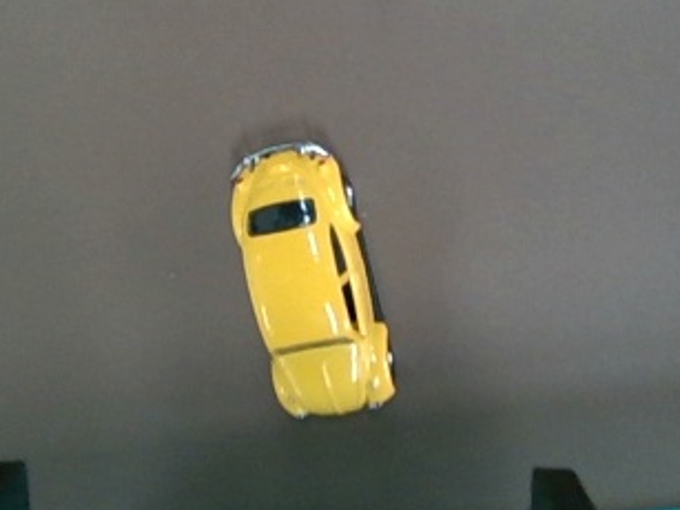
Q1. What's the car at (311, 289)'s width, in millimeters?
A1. roughly 48 millimeters

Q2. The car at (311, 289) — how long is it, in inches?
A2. 4.2 inches, roughly.

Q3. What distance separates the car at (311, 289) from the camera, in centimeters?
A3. The depth is 31.4 centimeters.

